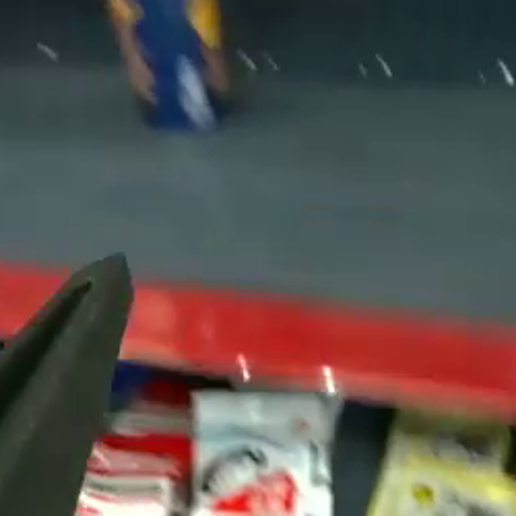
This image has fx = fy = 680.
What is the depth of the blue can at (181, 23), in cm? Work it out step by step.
True size ≈ 6.9 cm
Edge pixels: (119, 36), (218, 17)
Size in pixels = √((218 - 119)² + (36 - 17)²) = 101 px
Distance = focal length · true size / size in pixels = 680 · 6.9 / 101 = 46.5 cm
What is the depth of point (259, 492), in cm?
70.7
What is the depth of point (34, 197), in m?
0.453
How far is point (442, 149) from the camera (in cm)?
48.2
